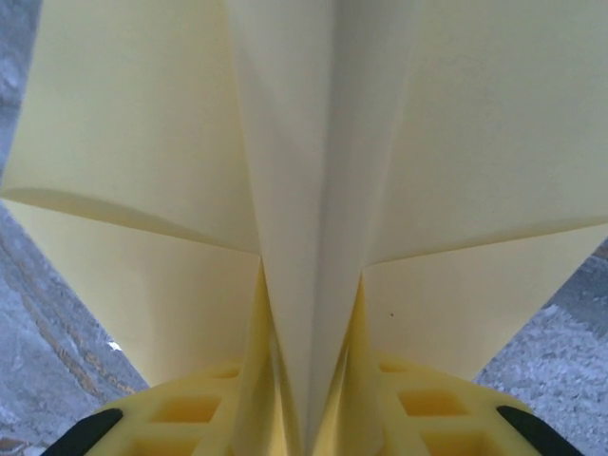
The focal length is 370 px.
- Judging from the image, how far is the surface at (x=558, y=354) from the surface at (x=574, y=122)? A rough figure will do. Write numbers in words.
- fifty-seven millimetres
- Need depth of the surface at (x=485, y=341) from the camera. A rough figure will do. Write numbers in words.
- ninety-two millimetres
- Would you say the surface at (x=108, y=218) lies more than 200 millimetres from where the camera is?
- no
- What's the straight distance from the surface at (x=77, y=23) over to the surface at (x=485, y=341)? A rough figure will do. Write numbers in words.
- one hundred fifteen millimetres
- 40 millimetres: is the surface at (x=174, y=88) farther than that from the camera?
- yes
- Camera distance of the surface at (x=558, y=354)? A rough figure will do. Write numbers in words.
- ninety-three millimetres
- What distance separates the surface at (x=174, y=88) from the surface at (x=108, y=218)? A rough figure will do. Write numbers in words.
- thirty-three millimetres
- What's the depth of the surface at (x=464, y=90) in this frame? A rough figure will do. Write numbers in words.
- seventy-six millimetres
